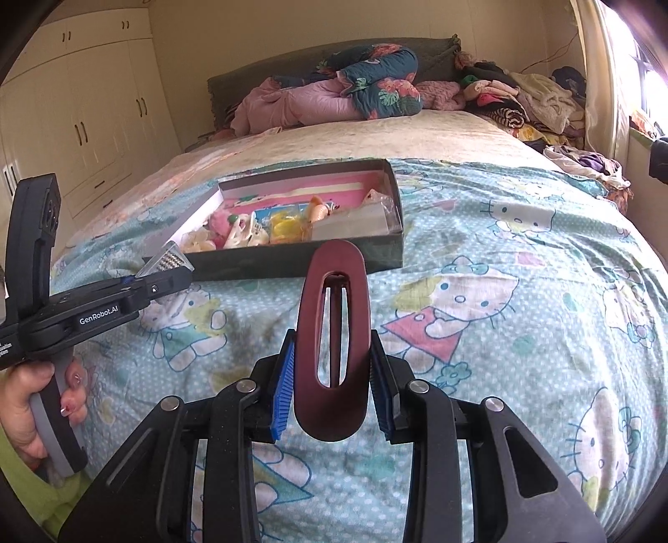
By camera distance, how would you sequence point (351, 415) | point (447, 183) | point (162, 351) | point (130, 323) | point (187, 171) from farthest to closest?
point (187, 171)
point (447, 183)
point (130, 323)
point (162, 351)
point (351, 415)

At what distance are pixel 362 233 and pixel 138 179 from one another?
2666 millimetres

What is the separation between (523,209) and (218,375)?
363 millimetres

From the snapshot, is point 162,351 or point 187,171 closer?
point 162,351

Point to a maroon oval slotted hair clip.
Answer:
(332, 334)

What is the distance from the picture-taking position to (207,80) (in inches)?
65.93

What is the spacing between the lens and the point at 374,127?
0.828 m

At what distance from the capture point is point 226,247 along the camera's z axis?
25.3cm

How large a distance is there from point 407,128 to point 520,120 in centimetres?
92.5

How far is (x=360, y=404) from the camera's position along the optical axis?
9.7 cm

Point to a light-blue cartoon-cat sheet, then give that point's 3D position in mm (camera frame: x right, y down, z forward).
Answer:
[522,293], at (150, 15, 160)

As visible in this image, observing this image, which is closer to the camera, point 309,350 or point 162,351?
point 309,350

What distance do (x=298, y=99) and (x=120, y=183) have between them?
187.8 cm

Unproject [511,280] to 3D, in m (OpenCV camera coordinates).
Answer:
(0.147, 0.006, 0.173)

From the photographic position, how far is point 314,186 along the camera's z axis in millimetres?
397

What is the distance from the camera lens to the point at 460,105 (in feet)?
3.998

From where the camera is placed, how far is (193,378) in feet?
0.532

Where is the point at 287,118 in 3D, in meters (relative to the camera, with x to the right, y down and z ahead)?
(-0.228, -0.797, 1.131)

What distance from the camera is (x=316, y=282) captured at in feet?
0.424
